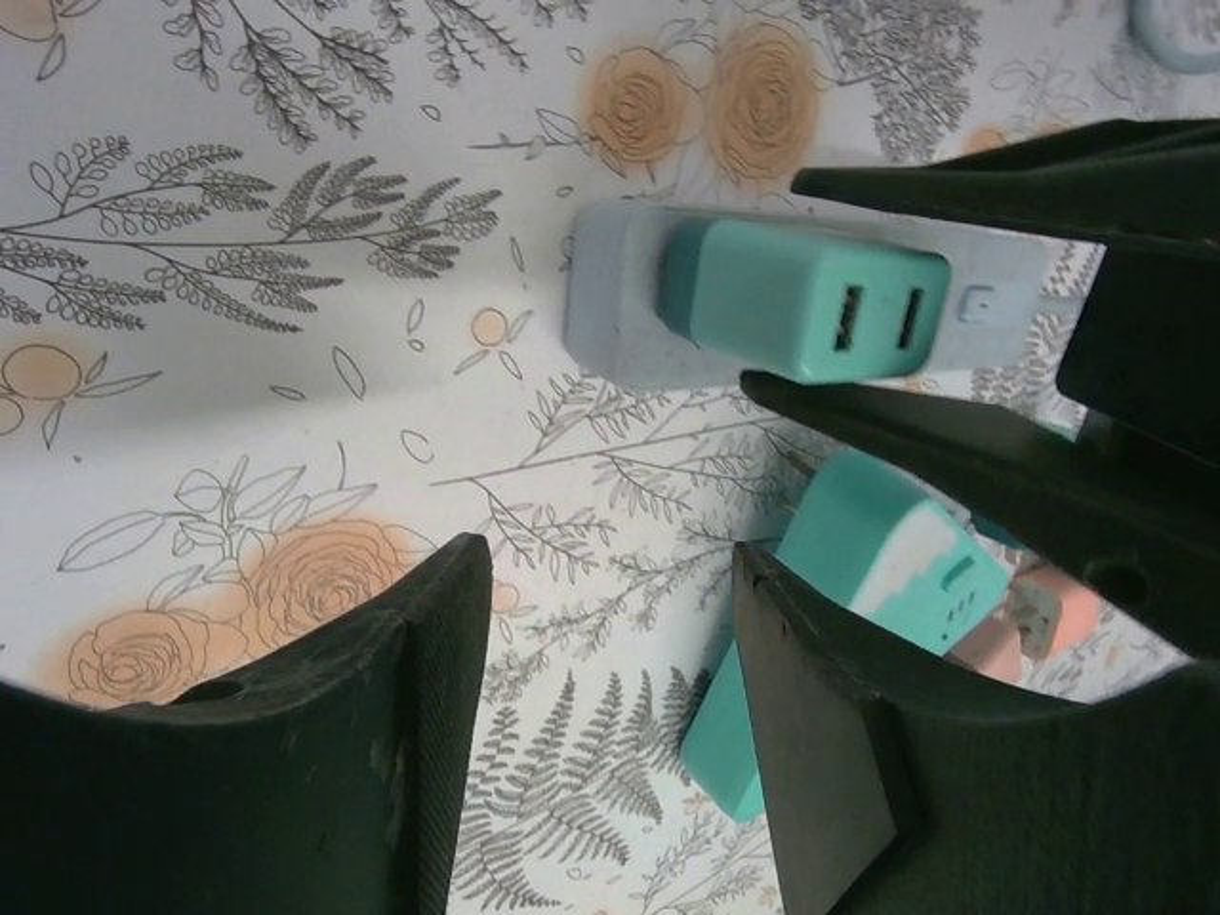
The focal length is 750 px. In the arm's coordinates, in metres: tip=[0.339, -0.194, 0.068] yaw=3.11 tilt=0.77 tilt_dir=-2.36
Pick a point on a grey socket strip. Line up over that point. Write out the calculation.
Grey socket strip: pixel (620, 305)
Going straight down, the gripper lands at: (488, 470)
Offset right in the image ≈ 0.019 m
Offset up in the image ≈ 0.045 m
Image right, in the arm's axes = (cos(yaw), sin(yaw)) = (cos(3.11), sin(3.11)) = (-1.000, 0.032)
Image up, in the arm's axes = (-sin(yaw), cos(yaw)) = (-0.032, -1.000)
Move = offset right × image right + offset up × image up = 0.019 × (-1.000, 0.032) + 0.045 × (-0.032, -1.000) = (-0.020, -0.044) m
Target = tip + move = (0.339, -0.194) + (-0.020, -0.044) = (0.319, -0.238) m
Distance to move = √((-0.020)² + (-0.044)²) = 0.048 m
Lined up before the move (within 0.02 m)? 0.048 ≥ 0.02, so no
